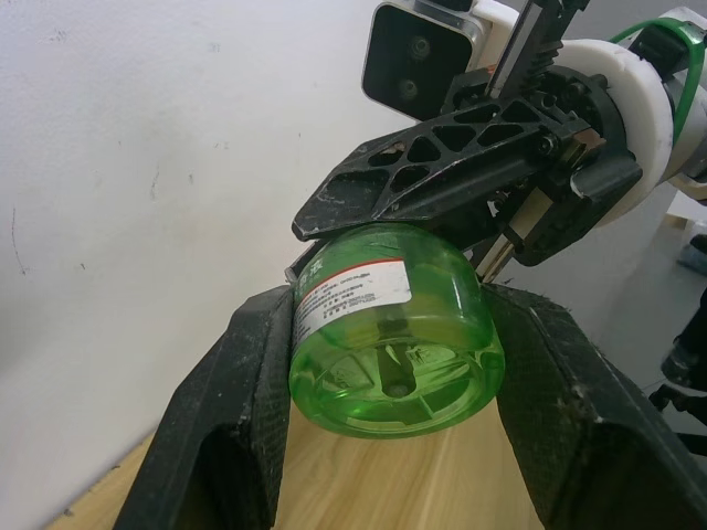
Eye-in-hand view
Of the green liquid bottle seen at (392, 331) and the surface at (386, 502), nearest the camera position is the green liquid bottle seen at (392, 331).
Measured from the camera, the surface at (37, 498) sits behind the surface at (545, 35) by 12.6 centimeters.
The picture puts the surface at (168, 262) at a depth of 28.0 centimeters.
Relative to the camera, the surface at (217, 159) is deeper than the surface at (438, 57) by 14.5 centimeters.
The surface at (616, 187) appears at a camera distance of 11.8 centimeters.
